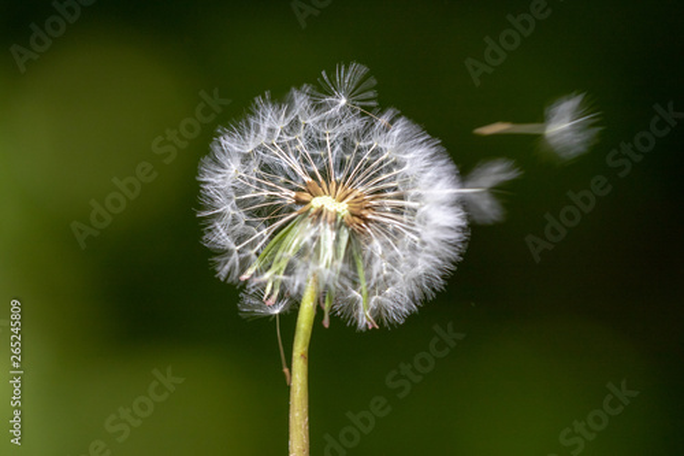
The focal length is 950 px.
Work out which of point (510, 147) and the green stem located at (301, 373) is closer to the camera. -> Weighing point (510, 147) against the green stem located at (301, 373) for camera distance, the nearer is the green stem located at (301, 373).
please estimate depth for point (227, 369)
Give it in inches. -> The camera is separated from point (227, 369) by 7.4in.
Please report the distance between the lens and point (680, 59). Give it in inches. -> The distance from the camera to point (680, 59) is 7.4in.
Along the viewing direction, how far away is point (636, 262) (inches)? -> The distance from the camera to point (636, 262) is 7.4in.
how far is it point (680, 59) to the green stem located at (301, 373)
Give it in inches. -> Measured in 3D, the distance from point (680, 59) to the green stem located at (301, 373) is 4.0in.
